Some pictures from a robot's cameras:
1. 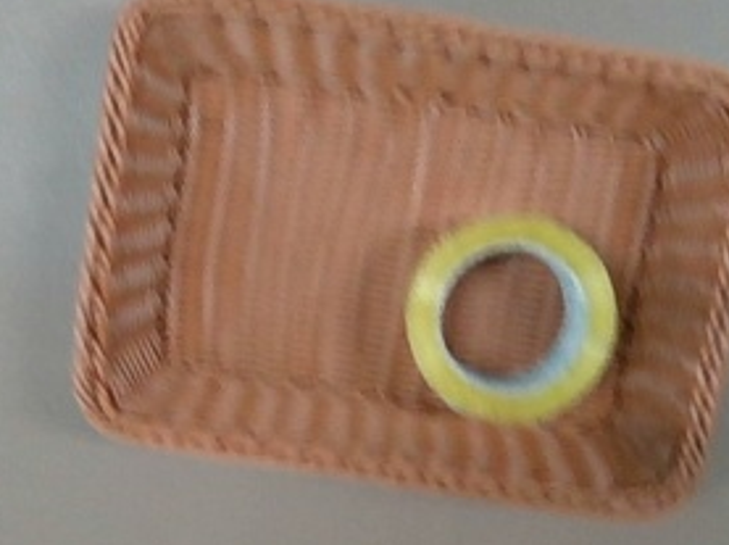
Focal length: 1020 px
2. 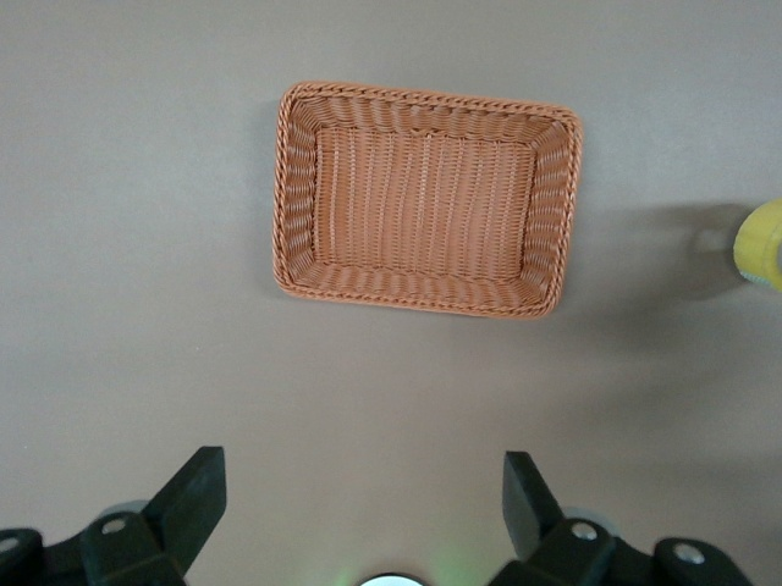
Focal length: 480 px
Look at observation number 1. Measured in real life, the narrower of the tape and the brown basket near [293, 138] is the tape.
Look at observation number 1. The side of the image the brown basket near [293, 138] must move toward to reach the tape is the right.
